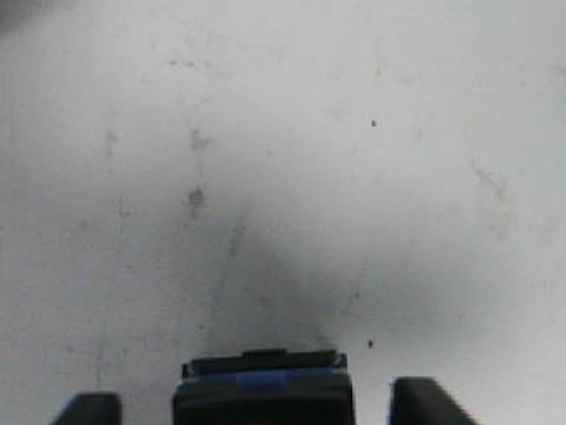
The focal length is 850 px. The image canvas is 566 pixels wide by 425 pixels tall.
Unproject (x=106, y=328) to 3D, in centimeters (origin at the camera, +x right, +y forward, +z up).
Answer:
(-3.8, 18.4, -2.5)

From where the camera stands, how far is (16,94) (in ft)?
0.599

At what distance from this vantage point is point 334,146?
18.5cm

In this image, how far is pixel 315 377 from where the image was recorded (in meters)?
0.155

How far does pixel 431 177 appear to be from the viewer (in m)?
0.184

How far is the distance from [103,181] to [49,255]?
0.020 m

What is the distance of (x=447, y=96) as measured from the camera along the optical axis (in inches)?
7.21

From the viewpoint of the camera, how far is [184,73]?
0.602ft

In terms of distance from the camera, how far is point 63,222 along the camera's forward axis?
0.185 meters

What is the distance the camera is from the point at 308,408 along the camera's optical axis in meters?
0.140

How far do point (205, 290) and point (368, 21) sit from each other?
68mm

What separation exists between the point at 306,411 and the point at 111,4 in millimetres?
96

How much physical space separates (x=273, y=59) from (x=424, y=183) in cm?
4.2

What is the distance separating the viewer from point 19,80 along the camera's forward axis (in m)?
0.182

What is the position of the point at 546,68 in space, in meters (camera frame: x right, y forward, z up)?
(0.056, 0.181, 0.031)

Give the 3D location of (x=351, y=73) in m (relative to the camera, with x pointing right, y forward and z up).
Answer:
(0.015, 0.184, 0.030)

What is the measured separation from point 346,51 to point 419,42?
16mm

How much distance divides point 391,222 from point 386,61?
3.5 centimetres
